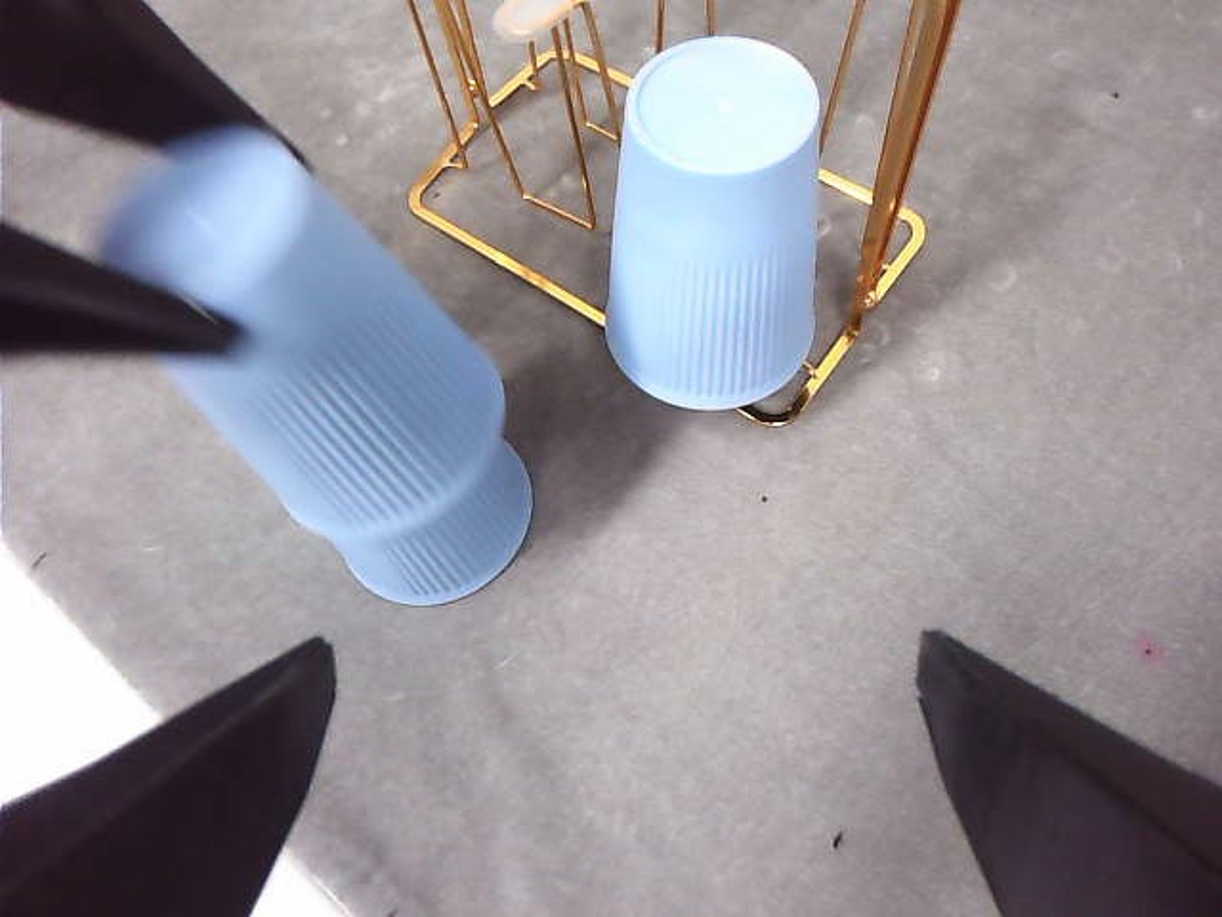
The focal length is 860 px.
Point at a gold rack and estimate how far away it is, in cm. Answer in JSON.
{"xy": [919, 67], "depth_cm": 26.1}
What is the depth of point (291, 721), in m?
0.11
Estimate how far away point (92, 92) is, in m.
0.20
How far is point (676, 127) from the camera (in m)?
0.22
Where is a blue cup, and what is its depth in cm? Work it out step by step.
Position in the image: (711, 300)
Edges: (708, 408), (718, 37)
Span in the image = sqrt((718 - 708)^2 + (408 - 37)^2) = 371 px
Actual span ≈ 11.5 cm
Distance = focal length * actual span / span in the image = 860 * 11.5 / 371 = 26.7 cm
